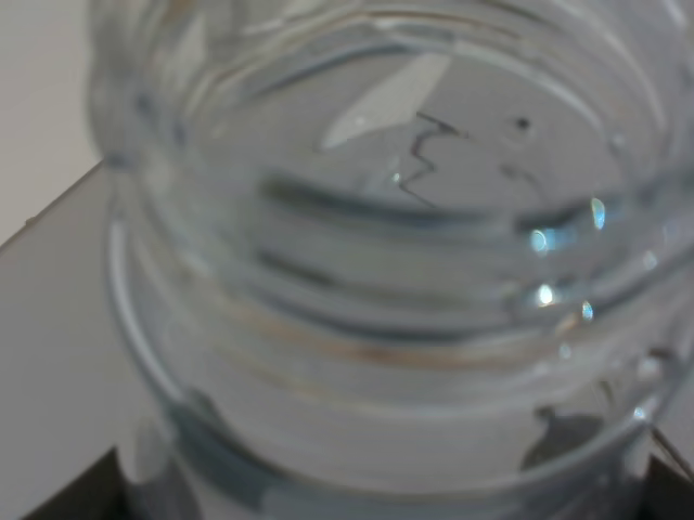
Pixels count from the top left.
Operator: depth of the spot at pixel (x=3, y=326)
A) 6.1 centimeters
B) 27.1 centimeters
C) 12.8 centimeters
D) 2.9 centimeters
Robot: B
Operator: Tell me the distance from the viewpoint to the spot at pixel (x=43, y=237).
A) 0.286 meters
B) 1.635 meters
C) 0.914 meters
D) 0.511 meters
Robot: A
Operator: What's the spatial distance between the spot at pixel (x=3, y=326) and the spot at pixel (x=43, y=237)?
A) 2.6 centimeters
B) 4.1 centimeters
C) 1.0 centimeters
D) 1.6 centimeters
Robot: B
